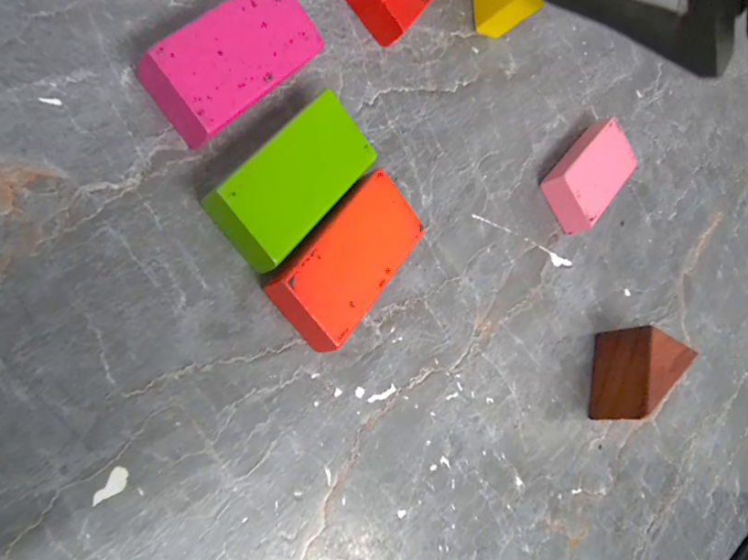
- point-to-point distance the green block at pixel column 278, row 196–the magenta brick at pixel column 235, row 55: 4.4 cm
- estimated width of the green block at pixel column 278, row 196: 2.8 cm
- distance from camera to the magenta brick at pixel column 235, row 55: 19.7 cm
